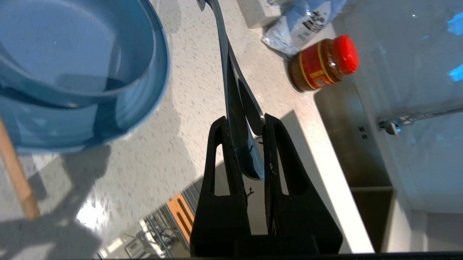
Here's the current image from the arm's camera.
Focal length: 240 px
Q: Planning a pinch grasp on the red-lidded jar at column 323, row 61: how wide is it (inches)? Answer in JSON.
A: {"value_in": 3.1}
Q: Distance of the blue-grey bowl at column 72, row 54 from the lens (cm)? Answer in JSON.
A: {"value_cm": 20.0}
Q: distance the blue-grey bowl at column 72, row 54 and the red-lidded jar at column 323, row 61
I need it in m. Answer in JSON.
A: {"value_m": 0.363}
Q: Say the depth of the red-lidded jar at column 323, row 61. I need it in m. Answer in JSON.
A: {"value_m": 0.402}
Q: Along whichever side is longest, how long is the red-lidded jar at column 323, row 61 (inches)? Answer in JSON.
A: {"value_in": 4.8}
